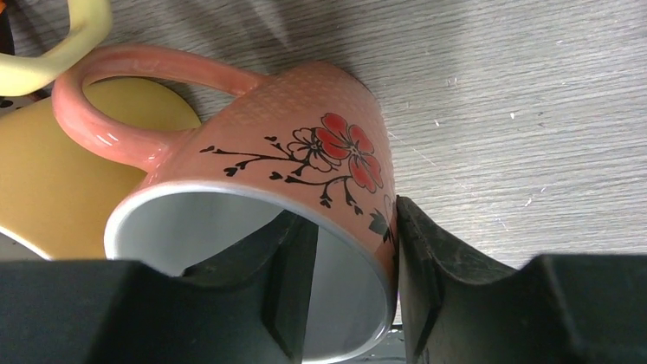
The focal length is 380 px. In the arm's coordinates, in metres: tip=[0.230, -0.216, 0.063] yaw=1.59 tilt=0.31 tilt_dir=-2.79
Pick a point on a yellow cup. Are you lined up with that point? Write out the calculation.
Yellow cup: pixel (45, 173)
Going straight down, the gripper lands at: (365, 139)
Gap right in the image ≈ -0.095 m
Gap up in the image ≈ 0.028 m (measured parallel to the ground, though from here the point appears below the landing spot)
Image right, in the arm's axes = (cos(yaw), sin(yaw)) = (cos(1.59), sin(1.59)) = (-0.019, 1.000)
Image up, in the arm's axes = (-sin(yaw), cos(yaw)) = (-1.000, -0.019)
Move = gap right * image right + gap up * image up = -0.095 * (-0.019, 1.000) + 0.028 * (-1.000, -0.019) = (-0.026, -0.096) m
Goal = tip + move = (0.230, -0.216) + (-0.026, -0.096) = (0.204, -0.312) m
Length of the move = sqrt((-0.026)^2 + (-0.096)^2) = 0.099 m
Lined up (within 0.02 m)? 0.099 >= 0.02, so no
